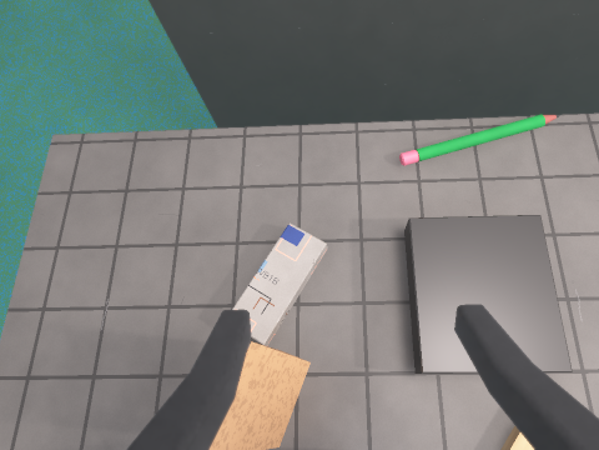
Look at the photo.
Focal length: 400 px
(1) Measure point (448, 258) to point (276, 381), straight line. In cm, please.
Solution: 12 cm
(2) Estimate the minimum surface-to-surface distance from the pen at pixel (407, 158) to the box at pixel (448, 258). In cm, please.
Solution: 5 cm
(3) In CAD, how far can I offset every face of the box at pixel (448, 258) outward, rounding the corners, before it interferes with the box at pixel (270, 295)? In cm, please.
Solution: 5 cm
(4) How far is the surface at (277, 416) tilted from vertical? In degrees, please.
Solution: 15°
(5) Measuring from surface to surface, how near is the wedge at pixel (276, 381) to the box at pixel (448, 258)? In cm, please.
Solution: 6 cm
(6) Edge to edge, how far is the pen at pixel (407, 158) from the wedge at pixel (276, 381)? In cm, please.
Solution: 15 cm
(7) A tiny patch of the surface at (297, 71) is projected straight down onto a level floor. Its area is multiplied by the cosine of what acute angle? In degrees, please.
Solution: 90°
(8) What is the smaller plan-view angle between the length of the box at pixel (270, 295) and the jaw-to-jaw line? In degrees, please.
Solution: 58°
